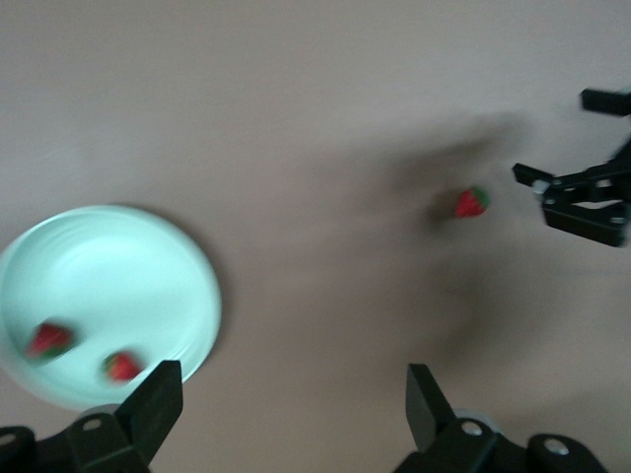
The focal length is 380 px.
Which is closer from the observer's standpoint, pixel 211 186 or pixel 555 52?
pixel 211 186

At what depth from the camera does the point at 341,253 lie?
1.349ft

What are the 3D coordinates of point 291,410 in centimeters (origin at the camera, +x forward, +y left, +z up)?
(43.7, 3.1, -19.5)

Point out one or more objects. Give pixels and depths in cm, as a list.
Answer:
- plate (109, 267): 36.9 cm

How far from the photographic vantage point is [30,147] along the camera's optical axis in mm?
341

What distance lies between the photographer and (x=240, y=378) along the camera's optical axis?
16.49 inches

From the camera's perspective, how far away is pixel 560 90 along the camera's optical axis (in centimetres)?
42.0

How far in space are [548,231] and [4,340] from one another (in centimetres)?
58.1

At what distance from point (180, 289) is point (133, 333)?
6.7cm

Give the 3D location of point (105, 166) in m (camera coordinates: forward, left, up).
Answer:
(0.355, 0.199, 0.070)

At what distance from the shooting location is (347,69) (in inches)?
14.77

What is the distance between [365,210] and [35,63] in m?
0.328

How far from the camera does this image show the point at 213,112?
1.187 ft

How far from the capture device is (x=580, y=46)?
41.4 centimetres

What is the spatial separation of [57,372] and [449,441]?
15.92 inches

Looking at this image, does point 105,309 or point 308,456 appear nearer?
point 105,309

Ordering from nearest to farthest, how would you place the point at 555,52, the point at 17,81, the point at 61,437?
the point at 61,437, the point at 17,81, the point at 555,52

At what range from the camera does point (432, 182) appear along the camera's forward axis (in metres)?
0.414
